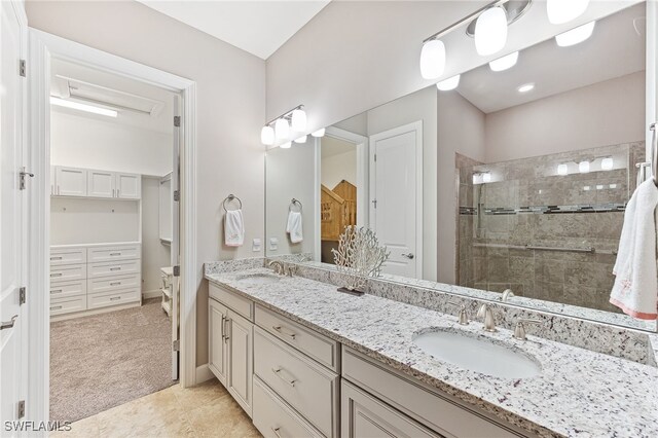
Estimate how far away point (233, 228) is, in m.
2.324
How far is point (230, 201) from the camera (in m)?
2.359
